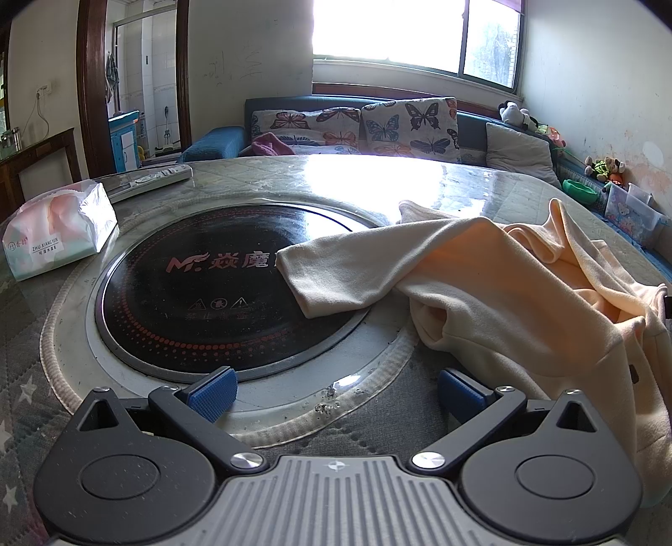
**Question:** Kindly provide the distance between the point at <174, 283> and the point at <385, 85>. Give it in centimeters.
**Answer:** 260 cm

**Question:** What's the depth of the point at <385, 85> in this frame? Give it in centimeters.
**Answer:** 212 cm

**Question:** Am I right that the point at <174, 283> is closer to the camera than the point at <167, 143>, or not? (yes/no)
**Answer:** yes

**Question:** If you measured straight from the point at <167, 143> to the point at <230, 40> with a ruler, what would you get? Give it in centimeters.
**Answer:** 257 cm

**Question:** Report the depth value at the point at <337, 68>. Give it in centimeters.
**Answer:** 199 cm

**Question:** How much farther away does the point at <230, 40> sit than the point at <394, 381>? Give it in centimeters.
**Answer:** 115 cm

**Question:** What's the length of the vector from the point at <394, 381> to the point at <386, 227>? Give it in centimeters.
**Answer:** 12 cm

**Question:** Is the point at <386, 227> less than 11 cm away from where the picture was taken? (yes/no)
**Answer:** no

